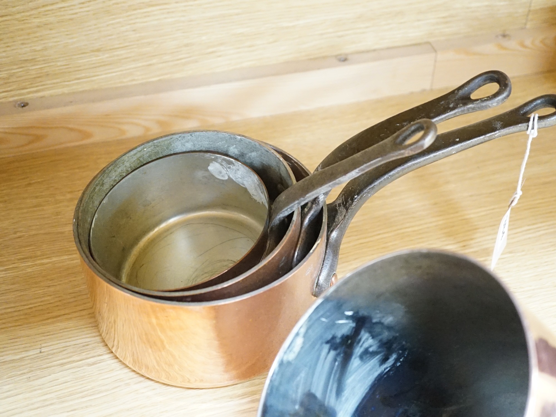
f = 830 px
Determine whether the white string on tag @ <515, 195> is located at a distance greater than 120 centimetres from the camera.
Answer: No
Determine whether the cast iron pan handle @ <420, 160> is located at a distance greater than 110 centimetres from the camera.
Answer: No
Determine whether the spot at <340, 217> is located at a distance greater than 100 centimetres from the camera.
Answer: No
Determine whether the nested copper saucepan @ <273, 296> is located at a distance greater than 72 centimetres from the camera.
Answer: No
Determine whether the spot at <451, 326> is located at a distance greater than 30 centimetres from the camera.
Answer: Yes
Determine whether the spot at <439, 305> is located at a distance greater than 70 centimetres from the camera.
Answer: No
